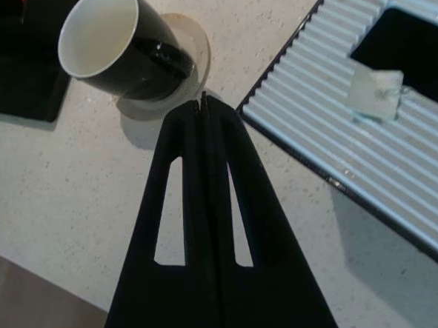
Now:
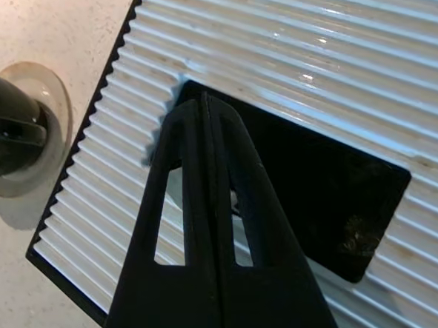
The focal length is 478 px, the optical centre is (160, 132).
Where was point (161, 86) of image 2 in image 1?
[370, 7]
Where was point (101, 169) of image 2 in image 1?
[310, 59]
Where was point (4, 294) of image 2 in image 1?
[117, 199]
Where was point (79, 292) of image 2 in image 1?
[280, 136]
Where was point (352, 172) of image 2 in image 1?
out of view
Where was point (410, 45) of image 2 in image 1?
out of view
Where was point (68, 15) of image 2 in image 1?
out of view
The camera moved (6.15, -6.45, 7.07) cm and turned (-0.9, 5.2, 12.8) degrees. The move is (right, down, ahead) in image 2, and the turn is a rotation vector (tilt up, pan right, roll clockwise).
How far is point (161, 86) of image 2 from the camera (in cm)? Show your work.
Match in image 1: (370, 7)
Lens distortion: small
Corrected for the turn = (370, 7) rotated by (0.9, -5.2, -12.8) degrees = (289, -34)
Shift in x = 289 − 161 = 128 px
Pixels from centre = 289 − 160 = 129 px
Depth = (focal length × move right − pixels from centre × move ahead) / shift = (478 × 6.15 − 129 × 7.07) / 128 = (2939.7 − 912.03) / 128 = 2027.67 / 128 = 15.8 cm
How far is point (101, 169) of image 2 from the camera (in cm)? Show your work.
Match in image 1: (310, 59)
Lens distortion: small
Corrected for the turn = (310, 59) rotated by (0.9, -5.2, -12.8) degrees = (244, 27)
Shift in x = 244 − 101 = 143 px
Pixels from centre = 244 − 160 = 84 px
Depth = (focal length × move right − pixels from centre × move ahead) / shift = (478 × 6.15 − 84 × 7.07) / 143 = (2939.7 − 593.88) / 143 = 2345.82 / 143 = 16.4 cm
